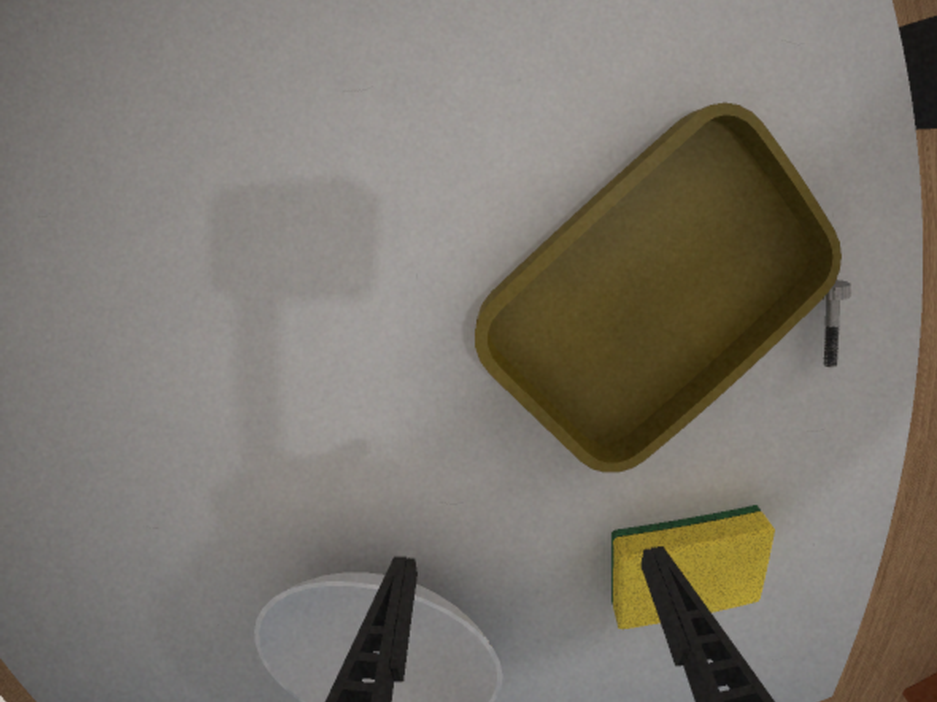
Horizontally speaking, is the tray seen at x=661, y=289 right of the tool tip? Yes
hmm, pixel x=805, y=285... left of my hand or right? Hmm, right.
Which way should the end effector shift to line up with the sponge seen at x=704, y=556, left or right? It's right for the sponge seen at x=704, y=556.
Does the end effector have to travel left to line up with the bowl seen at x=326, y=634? Yes
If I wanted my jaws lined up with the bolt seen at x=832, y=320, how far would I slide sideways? Roughly 161 mm right.
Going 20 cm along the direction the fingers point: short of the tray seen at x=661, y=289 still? No
